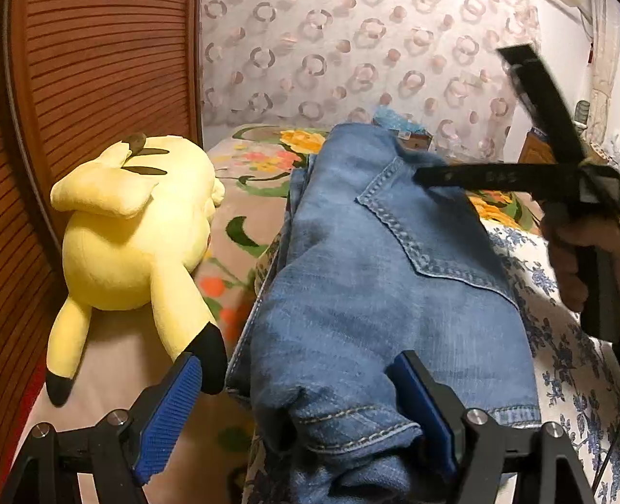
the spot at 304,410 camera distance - 70 mm.
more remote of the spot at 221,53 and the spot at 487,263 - The spot at 221,53.
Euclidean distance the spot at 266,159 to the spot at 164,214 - 575 mm.
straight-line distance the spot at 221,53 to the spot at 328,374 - 2000 mm.
